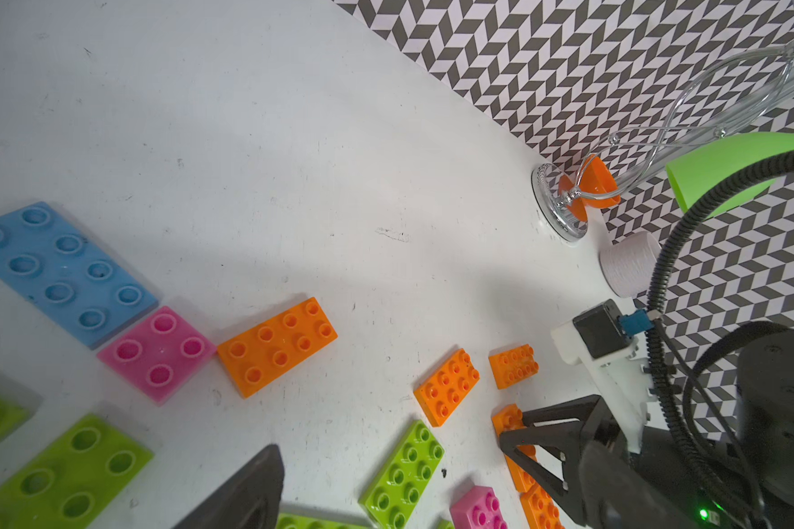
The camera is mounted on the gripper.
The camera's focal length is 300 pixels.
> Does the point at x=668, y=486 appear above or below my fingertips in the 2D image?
Below
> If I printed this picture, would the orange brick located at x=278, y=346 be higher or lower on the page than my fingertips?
Higher
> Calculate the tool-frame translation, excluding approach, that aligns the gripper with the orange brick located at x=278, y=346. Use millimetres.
Left 83 millimetres / down 33 millimetres
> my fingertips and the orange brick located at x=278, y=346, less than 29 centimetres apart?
Yes
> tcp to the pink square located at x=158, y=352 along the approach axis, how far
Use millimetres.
About 52 millimetres
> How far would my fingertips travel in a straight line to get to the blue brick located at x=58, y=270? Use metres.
About 0.182 metres
